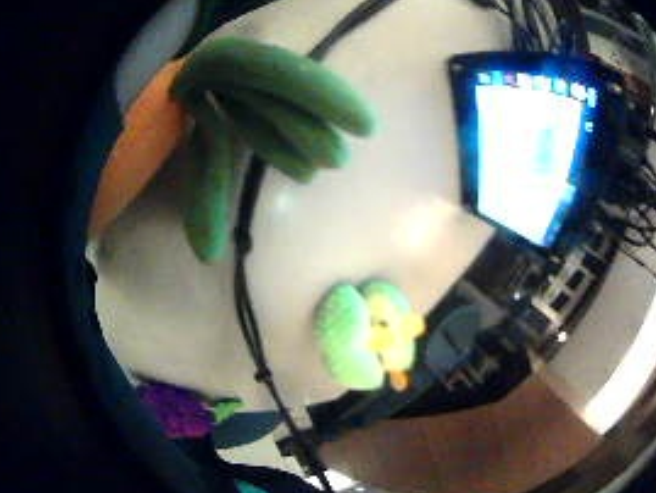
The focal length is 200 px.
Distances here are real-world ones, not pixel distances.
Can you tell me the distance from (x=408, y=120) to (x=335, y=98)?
0.249 feet

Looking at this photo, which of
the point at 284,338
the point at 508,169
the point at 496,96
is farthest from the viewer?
the point at 284,338

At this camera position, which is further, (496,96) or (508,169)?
(508,169)

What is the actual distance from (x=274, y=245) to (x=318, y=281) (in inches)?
1.54

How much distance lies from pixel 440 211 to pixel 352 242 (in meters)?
0.075

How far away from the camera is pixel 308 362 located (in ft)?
0.607

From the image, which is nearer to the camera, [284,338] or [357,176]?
[357,176]

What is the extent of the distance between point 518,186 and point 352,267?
125 mm

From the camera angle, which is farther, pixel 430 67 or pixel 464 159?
pixel 464 159

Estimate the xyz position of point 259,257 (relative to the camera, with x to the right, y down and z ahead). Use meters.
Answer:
(-0.040, 0.007, 0.115)

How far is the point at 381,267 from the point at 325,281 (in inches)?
1.68

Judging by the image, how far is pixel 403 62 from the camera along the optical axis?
7.3 cm

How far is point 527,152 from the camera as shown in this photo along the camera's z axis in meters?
0.062

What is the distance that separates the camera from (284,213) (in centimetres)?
10.6

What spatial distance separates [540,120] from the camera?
0.044m

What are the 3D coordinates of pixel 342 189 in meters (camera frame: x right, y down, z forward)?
(0.007, -0.031, 0.107)

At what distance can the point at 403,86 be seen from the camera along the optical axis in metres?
0.082

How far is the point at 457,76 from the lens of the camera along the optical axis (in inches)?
2.91

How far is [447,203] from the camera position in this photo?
0.134m

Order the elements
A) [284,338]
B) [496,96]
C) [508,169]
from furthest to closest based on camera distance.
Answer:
[284,338] > [508,169] > [496,96]

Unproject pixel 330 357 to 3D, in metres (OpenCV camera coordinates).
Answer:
(-0.002, 0.075, 0.124)

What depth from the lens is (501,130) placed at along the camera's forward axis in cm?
7.1

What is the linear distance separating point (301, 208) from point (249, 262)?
4.4 cm
